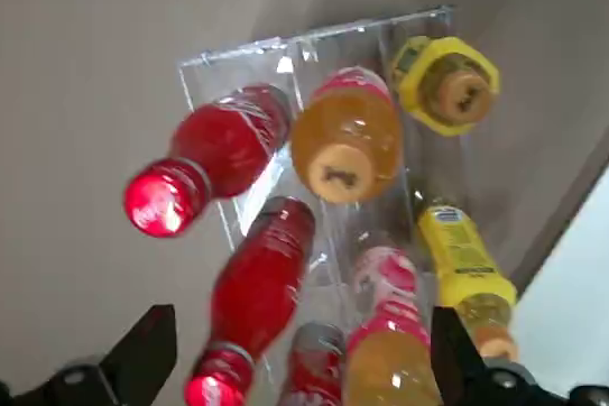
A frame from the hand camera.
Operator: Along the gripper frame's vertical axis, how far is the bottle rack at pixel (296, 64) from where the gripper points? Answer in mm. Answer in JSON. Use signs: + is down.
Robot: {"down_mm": -126}
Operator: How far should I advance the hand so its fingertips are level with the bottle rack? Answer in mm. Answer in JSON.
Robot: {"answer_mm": 334}
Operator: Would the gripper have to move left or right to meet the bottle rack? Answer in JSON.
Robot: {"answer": "left"}
